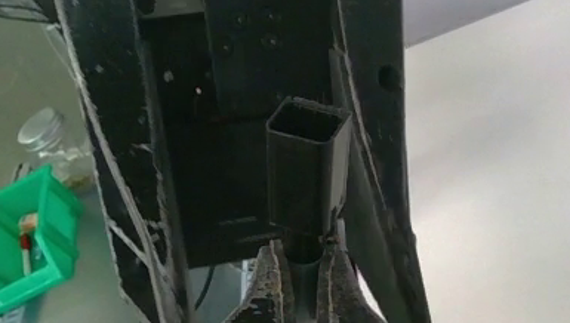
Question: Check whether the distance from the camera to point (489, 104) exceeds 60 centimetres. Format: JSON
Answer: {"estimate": true}

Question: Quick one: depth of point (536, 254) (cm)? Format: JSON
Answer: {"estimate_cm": 57.5}

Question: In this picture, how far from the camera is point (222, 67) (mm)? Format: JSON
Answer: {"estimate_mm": 202}

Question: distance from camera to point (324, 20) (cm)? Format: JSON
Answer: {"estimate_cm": 20.2}

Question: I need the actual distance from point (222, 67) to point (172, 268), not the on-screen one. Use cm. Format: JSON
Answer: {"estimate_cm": 6.9}

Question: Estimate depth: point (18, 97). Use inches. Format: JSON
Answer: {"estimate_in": 44.8}

